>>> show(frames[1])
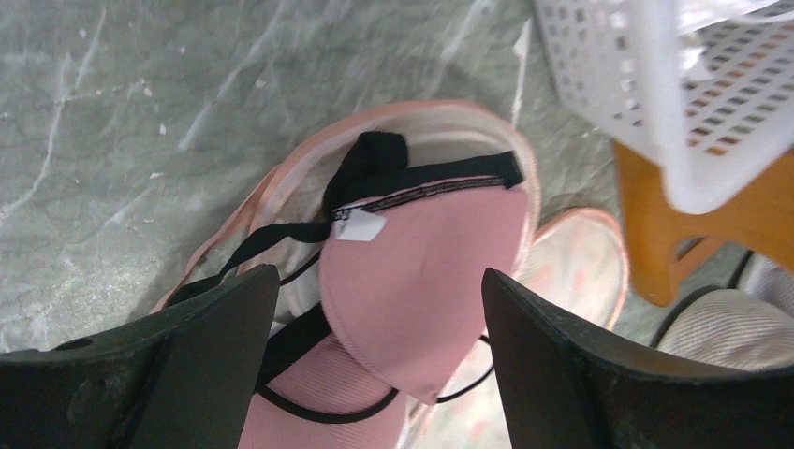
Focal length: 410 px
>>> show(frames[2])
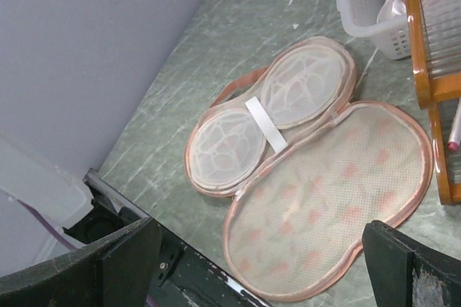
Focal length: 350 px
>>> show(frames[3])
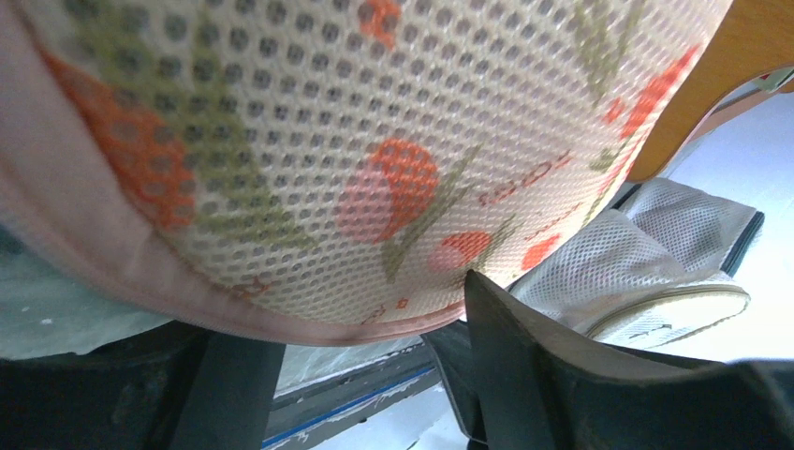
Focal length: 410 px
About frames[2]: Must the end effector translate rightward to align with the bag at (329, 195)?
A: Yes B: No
A
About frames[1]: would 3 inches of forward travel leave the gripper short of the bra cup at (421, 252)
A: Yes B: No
B
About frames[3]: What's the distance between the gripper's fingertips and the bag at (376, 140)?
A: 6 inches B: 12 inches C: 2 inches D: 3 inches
D
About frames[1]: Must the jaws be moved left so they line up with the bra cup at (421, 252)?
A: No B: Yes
A
